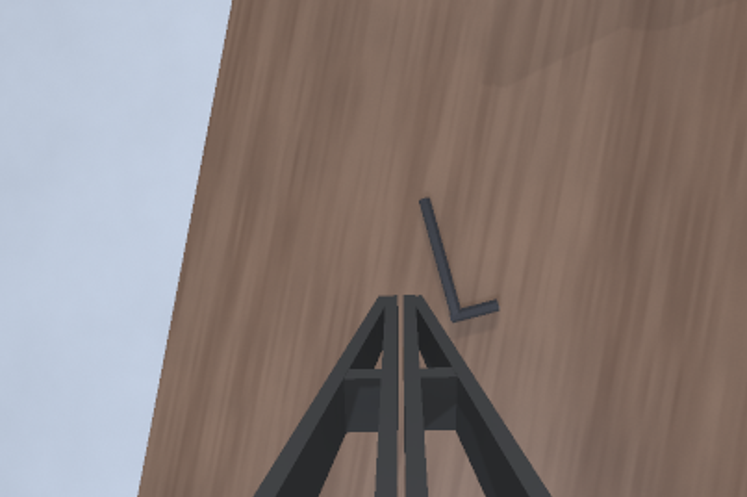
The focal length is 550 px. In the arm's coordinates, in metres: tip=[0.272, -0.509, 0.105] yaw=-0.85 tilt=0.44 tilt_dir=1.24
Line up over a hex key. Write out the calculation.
Hex key: at (445, 271)
Spot straight below the gripper: (459, 280)
Offset right in the picture ≈ -0.005 m
Offset up in the picture ≈ 0.004 m
Picture right, in the arm's axes = (cos(yaw), sin(yaw)) = (cos(-0.85), sin(-0.85)) = (0.660, -0.751)
Picture up, in the arm's axes = (-sin(yaw), cos(yaw)) = (0.751, 0.660)
Move = offset right × picture right + offset up × picture up = -0.005 × (0.660, -0.751) + 0.004 × (0.751, 0.660) = (0.000, 0.006) m
New position = tip + move = (0.272, -0.509) + (0.000, 0.006) = (0.272, -0.503) m
Distance to move = √(0.000² + 0.006²) = 0.006 m
Lined up before moving (within 0.02 m)? 0.006 < 0.02, so yes
